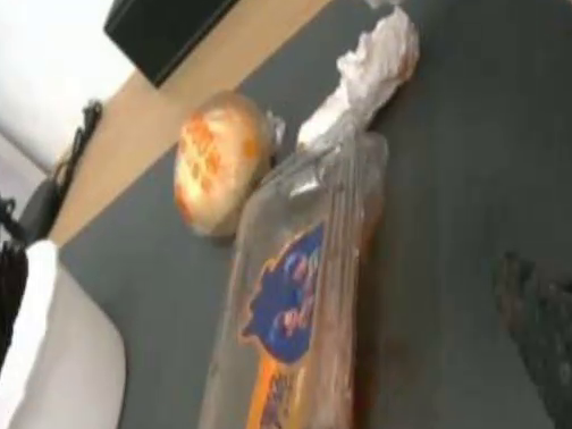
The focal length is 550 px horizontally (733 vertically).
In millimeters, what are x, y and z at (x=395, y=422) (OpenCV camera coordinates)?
(48, 70, 252)

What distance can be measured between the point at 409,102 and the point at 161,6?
0.414 metres

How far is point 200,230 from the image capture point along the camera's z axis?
422mm

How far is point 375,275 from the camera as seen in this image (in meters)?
0.300

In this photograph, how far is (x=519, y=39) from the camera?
309mm

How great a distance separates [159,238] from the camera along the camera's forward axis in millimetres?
511

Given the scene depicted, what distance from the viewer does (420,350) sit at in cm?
26.1

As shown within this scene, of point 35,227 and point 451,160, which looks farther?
point 35,227

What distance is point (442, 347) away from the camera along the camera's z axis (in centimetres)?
25.4

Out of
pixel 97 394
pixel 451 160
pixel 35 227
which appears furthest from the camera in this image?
pixel 35 227

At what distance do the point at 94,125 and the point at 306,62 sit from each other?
0.577m

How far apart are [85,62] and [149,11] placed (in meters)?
0.282

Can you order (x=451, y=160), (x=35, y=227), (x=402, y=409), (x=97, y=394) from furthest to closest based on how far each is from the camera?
(x=35, y=227)
(x=97, y=394)
(x=451, y=160)
(x=402, y=409)

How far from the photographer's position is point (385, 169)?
33.3cm

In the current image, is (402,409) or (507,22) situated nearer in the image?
(402,409)

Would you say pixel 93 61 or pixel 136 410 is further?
pixel 93 61

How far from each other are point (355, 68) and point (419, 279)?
0.112m

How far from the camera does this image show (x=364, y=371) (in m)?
0.275

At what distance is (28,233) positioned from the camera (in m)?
0.859

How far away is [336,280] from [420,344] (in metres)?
0.044

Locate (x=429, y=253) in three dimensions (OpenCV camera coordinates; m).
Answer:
(0.069, 0.015, 0.283)

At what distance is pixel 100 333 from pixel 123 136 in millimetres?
379

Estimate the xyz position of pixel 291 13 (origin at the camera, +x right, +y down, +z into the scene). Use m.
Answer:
(0.002, -0.140, 0.531)
